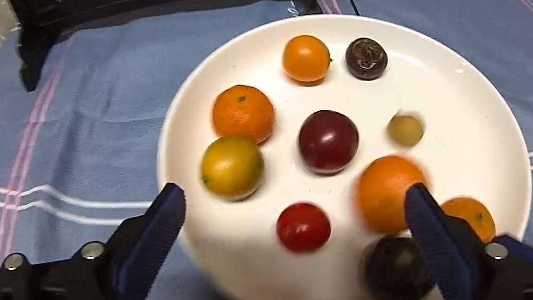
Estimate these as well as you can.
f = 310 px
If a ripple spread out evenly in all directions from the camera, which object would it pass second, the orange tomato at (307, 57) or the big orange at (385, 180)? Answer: the orange tomato
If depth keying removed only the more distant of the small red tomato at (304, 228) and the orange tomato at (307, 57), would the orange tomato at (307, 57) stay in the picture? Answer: no
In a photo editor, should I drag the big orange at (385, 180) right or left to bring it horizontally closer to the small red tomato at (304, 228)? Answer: left
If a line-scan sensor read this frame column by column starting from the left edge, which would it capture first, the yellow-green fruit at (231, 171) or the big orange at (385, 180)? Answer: the yellow-green fruit
